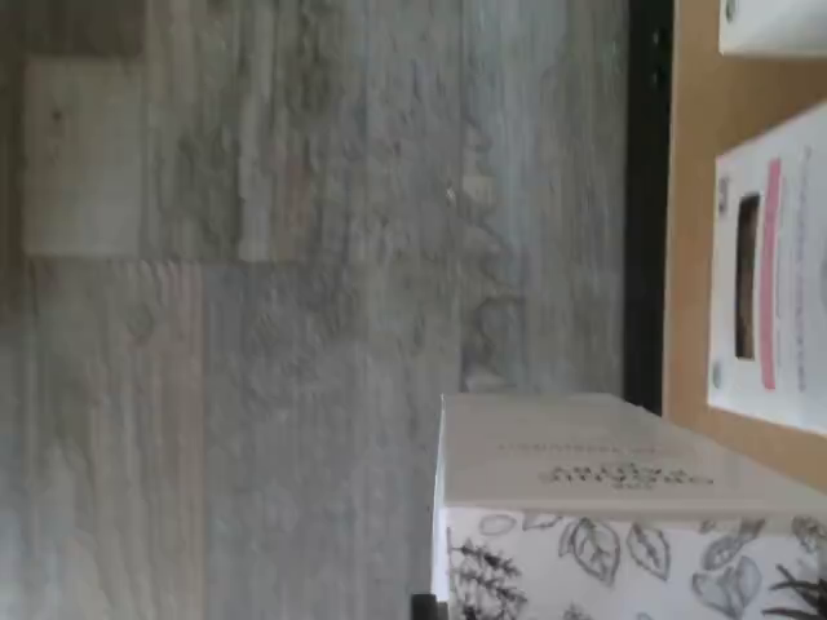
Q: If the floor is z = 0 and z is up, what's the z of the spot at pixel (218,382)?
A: ~0.0 centimetres.
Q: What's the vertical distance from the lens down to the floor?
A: ~44.3 centimetres.
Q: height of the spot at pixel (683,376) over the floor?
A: ~6.9 centimetres.
